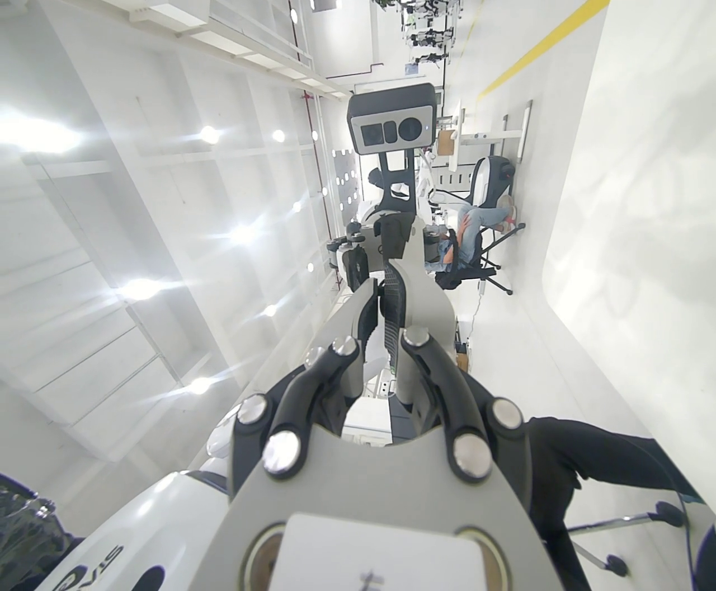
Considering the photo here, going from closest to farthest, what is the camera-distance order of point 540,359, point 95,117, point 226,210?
point 540,359 < point 95,117 < point 226,210

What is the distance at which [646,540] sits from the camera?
0.871m

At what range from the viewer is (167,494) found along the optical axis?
343mm

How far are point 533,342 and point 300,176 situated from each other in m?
6.084

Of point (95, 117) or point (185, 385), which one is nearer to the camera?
point (95, 117)

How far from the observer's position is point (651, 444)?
2.051ft

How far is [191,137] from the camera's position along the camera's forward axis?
159.11 inches

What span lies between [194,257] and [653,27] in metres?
4.985

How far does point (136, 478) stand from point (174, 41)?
256.08 inches

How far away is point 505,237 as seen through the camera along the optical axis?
88.78 inches

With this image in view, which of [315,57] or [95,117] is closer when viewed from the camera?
[95,117]

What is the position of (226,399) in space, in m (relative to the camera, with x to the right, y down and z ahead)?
(-2.911, 2.351, 4.743)

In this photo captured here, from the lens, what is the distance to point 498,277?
2872 millimetres

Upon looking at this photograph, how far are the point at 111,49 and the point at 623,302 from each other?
5575mm

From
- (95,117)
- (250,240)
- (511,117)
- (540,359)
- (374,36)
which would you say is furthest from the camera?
(374,36)

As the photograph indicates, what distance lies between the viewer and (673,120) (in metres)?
0.194

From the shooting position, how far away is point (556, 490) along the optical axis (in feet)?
2.156

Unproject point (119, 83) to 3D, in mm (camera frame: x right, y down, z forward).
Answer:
(-3420, -2539, 3268)

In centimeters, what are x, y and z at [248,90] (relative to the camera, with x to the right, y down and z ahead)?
(-258.3, -364.3, 489.8)

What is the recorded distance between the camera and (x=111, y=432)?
11.109 feet

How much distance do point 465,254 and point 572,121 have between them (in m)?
1.165
